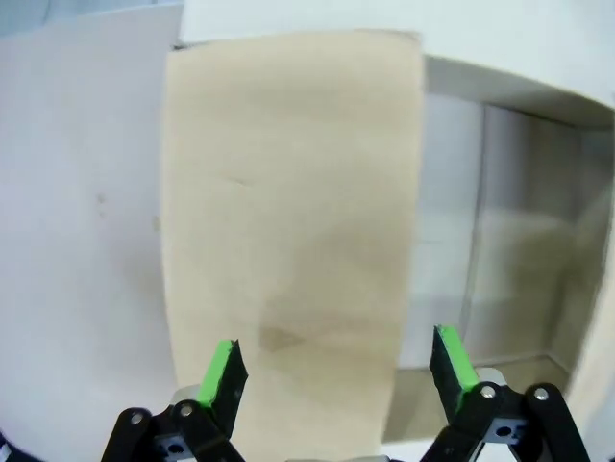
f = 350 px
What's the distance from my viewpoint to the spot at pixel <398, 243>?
13.2 cm.
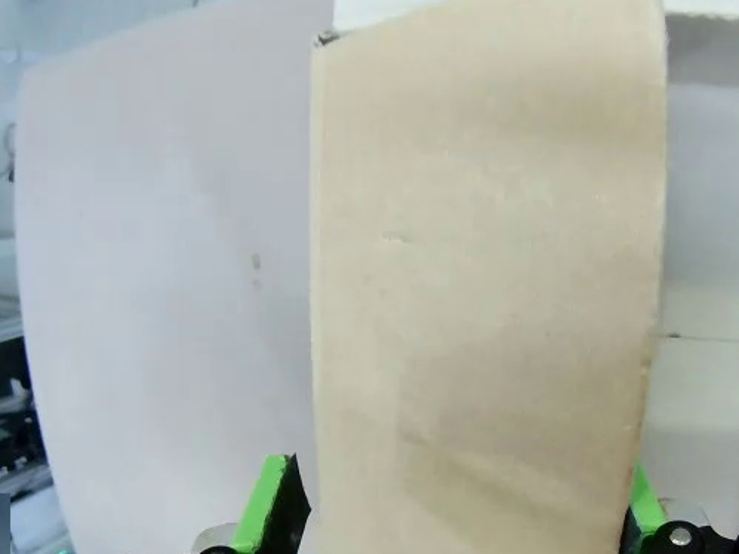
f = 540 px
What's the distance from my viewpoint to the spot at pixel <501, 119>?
12.7 cm.
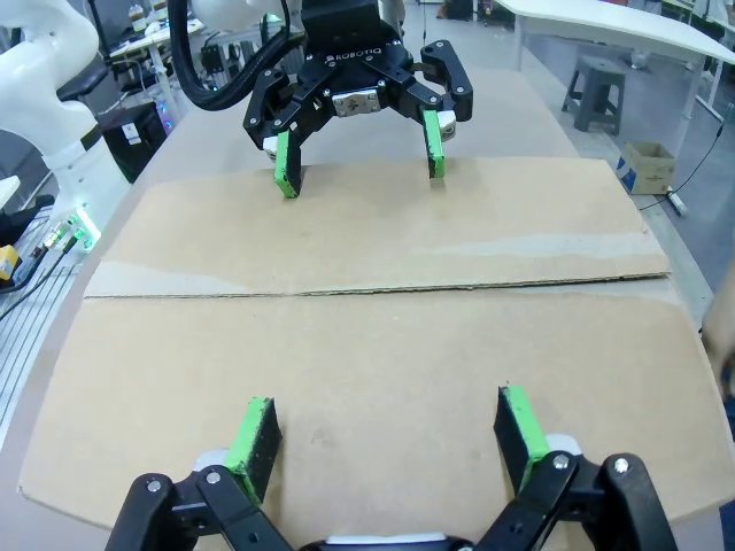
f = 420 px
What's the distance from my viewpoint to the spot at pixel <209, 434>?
14.4 cm.
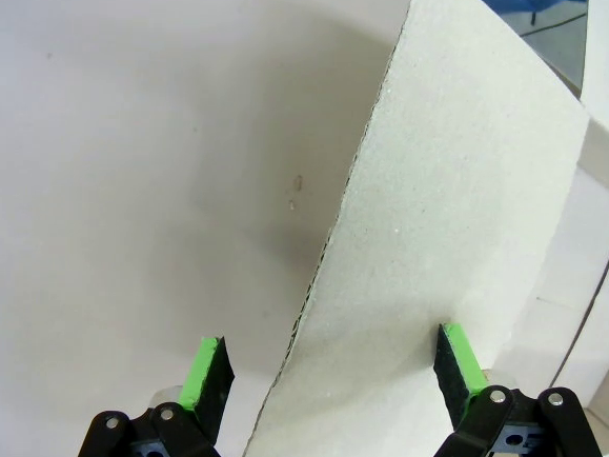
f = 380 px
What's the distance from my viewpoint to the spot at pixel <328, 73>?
22.6 cm.
